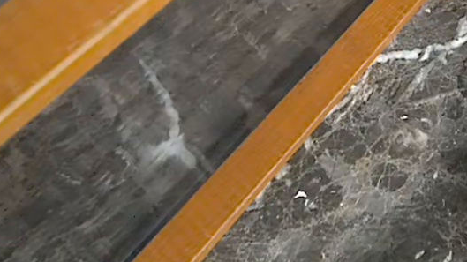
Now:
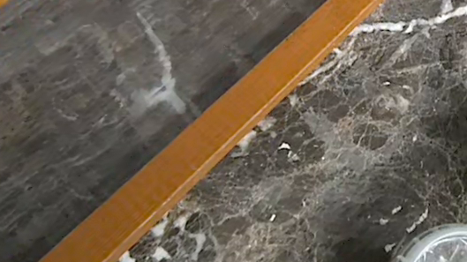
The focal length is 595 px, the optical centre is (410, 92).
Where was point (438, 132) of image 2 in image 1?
[459, 167]
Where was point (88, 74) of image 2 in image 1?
[91, 132]
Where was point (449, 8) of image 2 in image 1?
[466, 30]
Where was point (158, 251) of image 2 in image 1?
out of view
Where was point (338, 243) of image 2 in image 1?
out of view
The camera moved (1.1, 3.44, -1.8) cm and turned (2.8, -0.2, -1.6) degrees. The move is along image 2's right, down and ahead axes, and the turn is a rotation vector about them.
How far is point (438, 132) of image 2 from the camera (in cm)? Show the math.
Match in image 1: (459, 167)
Lens distortion: small
With the camera's turn undone = (459, 167) rotated by (-2.8, 0.2, 1.6) degrees = (459, 198)
Shift in y = 198 - 132 = 66 px
Pixels from centre = 198 - 92 = 106 px
Depth = (focal length * move down - pixels from centre * move ahead) / shift = (595 * 3.44 - 106 * (-1.8)) / 66 = (2046.8 - (-190.8)) / 66 = 2237.6 / 66 = 33.9 cm
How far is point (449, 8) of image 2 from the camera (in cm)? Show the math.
Match in image 1: (466, 30)
Lens distortion: small, but non-square pixels can throw off triangulation
Depth by eye ~ 38.4 cm
